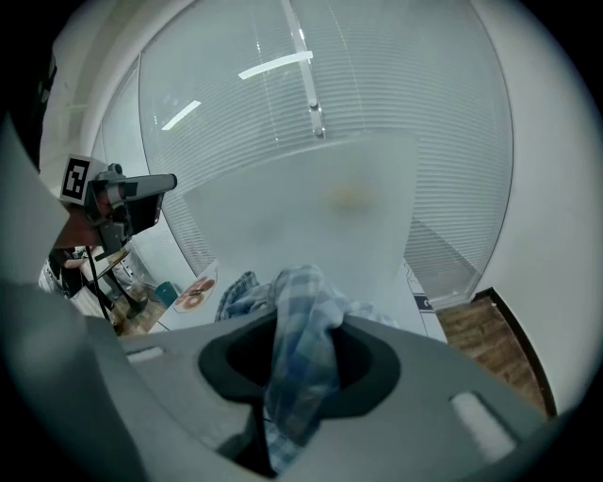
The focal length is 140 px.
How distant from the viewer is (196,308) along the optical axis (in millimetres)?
274

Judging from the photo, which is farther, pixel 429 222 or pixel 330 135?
pixel 429 222

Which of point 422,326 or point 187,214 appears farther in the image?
point 187,214

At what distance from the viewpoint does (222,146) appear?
0.532m

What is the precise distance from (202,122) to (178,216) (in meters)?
0.599

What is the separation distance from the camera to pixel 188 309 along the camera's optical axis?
0.273 metres

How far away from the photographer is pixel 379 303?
0.209 metres

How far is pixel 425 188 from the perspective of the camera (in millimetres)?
472

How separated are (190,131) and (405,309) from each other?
1033 millimetres

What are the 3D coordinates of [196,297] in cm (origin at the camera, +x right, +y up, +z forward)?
(-27.9, -15.2, 30.7)

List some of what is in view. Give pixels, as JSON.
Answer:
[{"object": "basket", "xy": [310, 207]}]

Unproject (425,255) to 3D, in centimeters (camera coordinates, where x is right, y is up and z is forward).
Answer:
(63.3, -7.9, 59.8)

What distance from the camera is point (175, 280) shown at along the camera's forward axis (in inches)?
43.29

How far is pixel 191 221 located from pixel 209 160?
1.342ft

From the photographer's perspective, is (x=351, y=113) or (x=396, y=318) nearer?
(x=396, y=318)

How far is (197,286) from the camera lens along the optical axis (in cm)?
34.9

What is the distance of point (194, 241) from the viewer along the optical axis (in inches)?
32.61

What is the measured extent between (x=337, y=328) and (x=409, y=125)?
696mm
